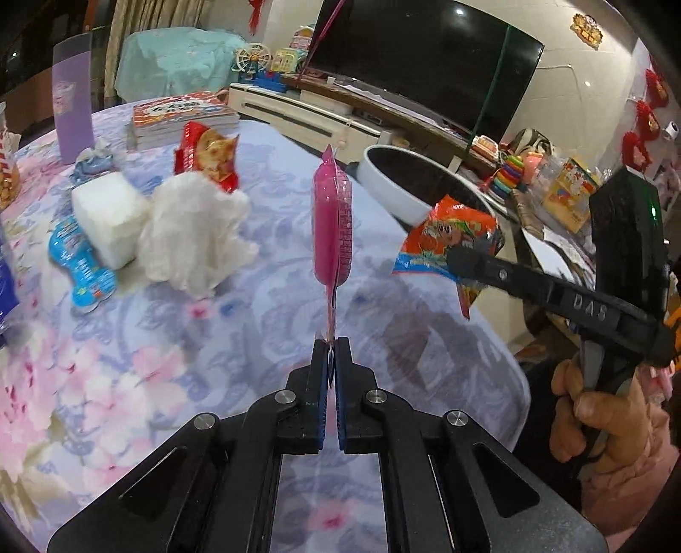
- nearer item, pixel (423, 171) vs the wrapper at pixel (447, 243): wrapper at pixel (447, 243)
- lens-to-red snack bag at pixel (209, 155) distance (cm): 19
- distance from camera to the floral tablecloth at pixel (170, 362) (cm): 12
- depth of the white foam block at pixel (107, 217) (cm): 13
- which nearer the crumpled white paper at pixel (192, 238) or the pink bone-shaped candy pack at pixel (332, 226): pink bone-shaped candy pack
